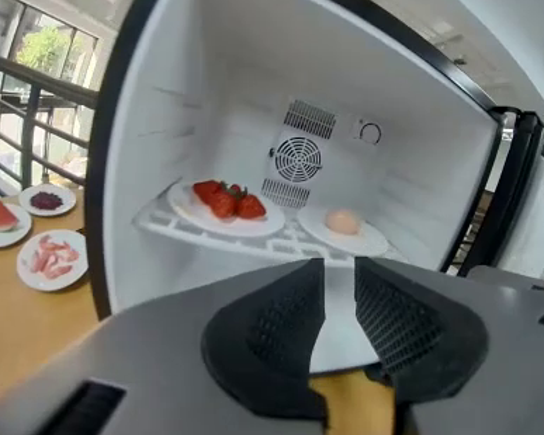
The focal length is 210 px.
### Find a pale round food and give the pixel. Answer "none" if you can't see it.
(343,225)

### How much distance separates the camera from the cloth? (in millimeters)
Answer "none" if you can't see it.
none

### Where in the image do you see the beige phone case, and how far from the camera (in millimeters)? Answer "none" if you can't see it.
none

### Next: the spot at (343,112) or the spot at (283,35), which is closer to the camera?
Looks like the spot at (283,35).

